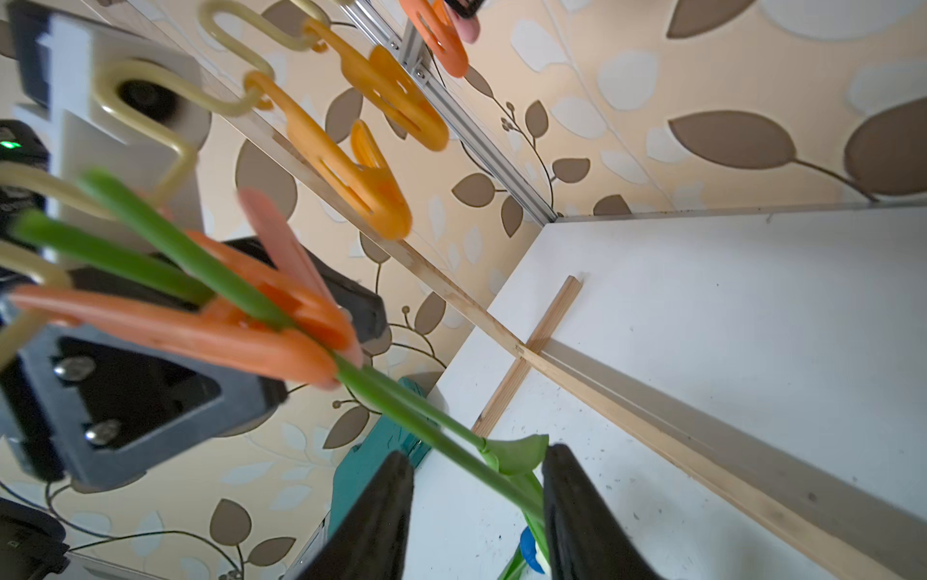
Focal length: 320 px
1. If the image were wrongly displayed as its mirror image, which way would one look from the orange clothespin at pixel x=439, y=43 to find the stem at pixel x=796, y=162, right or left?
Left
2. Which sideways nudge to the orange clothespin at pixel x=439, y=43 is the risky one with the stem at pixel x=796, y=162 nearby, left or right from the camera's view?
Right
